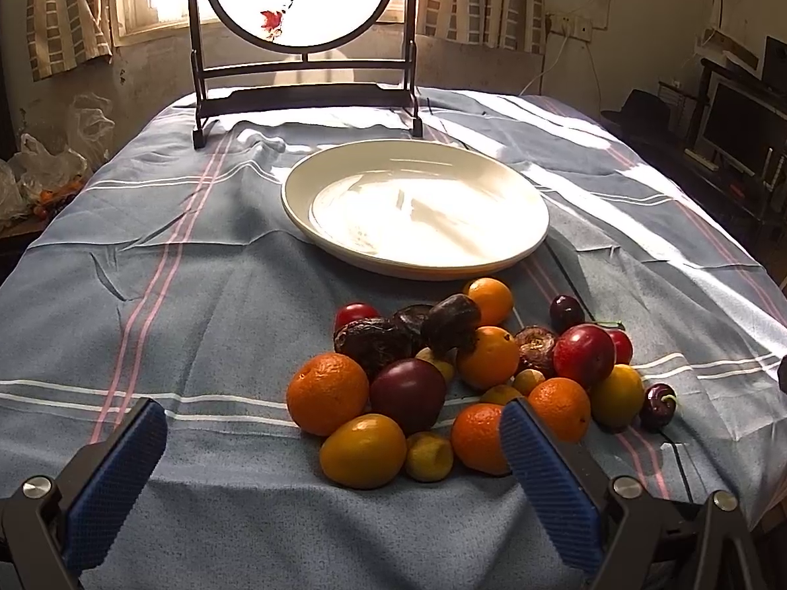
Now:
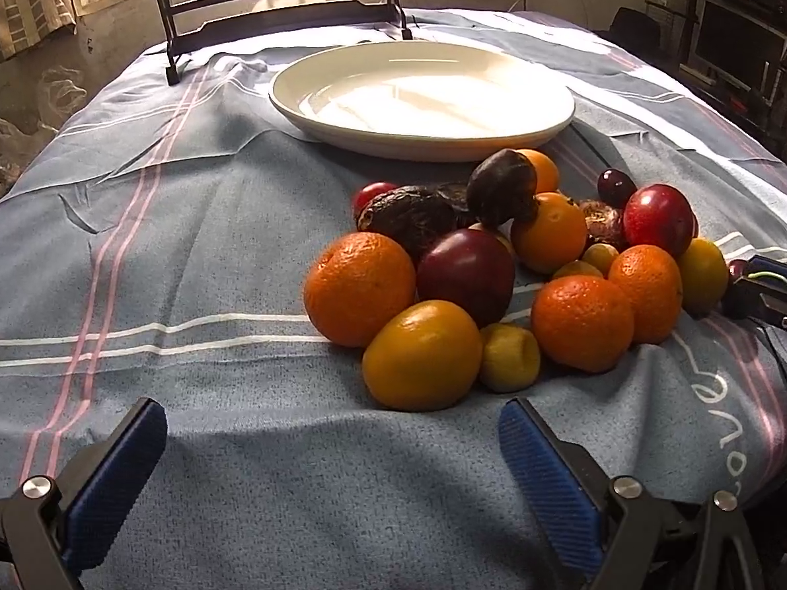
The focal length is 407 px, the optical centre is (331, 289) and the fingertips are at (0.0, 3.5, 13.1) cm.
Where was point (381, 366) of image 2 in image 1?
[331, 456]
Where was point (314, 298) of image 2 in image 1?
[292, 400]
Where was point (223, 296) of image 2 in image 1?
[226, 381]
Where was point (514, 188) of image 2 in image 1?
[457, 328]
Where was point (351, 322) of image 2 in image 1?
[316, 421]
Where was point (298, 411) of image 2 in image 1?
[272, 476]
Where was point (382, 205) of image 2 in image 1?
[354, 331]
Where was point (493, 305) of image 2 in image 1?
[424, 419]
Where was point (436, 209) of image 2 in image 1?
[394, 339]
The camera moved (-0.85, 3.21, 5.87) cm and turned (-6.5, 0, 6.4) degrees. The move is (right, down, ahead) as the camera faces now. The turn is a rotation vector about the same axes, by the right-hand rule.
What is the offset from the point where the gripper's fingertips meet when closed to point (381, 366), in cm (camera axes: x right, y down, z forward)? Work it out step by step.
In image 1: (331, 456)
Lens distortion: too large to triangulate
Depth by eye ≈ 12.8 cm
Right of the camera = (x - centre x) * depth / focal length = (381 - 331) * 12.8 / 407 = 1.6 cm
Down from the camera = (y - centre y) * depth / focal length = (366 - 289) * 12.8 / 407 = 2.4 cm
From the fingertips = (right, down, depth) - fingertips = (1.6, 2.4, 12.8) - (0.0, 3.5, 13.1) = (1.6, -1.1, -0.3) cm
Would closing now pinch that exact spot? maybe
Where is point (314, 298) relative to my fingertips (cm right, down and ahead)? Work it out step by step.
In image 1: (292, 400)
Lens distortion: too large to triangulate
Depth by eye ≈ 14.8 cm
Right of the camera = (x - centre x) * depth / focal length = (314 - 331) * 14.8 / 407 = -0.6 cm
Down from the camera = (y - centre y) * depth / focal length = (298 - 289) * 14.8 / 407 = 0.3 cm
From the fingertips = (right, down, depth) - fingertips = (-0.6, 0.3, 14.8) - (0.0, 3.5, 13.1) = (-0.6, -3.2, 1.7) cm
Would closing now pinch that exact spot? no
